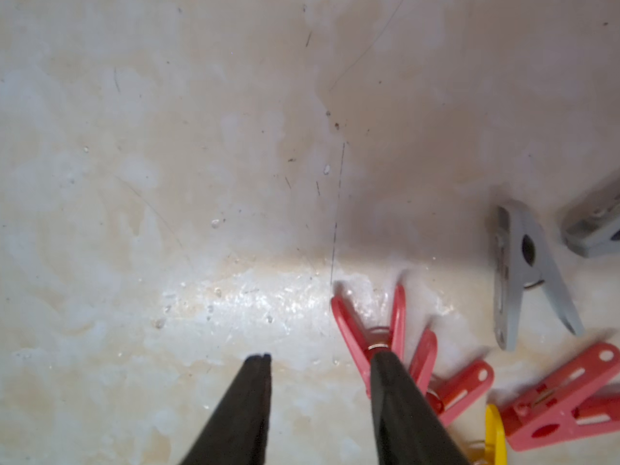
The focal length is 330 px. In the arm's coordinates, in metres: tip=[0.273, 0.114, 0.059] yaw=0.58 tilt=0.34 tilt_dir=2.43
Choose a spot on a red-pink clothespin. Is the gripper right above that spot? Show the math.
Red-pink clothespin: pixel (398, 324)
Spot straight below the gripper: (338, 305)
Gap right in the picture ≈ 0.025 m
Gap up in the picture ≈ -0.006 m
Picture right, in the arm's axes = (cos(yaw), sin(yaw)) = (cos(0.58), sin(0.58)) = (0.836, 0.548)
Picture up, in the arm's axes = (-sin(yaw), cos(yaw)) = (-0.548, 0.836)
Move = gap right × picture right + gap up × picture up = 0.025 × (0.836, 0.548) + (-0.006) × (-0.548, 0.836) = (0.024, 0.009) m
Goal = tip + move = (0.273, 0.114) + (0.024, 0.009) = (0.297, 0.123) m
Length of the move = √(0.024² + 0.009²) = 0.026 m
Lined up (within 0.02 m)? 0.026 ≥ 0.02, so no
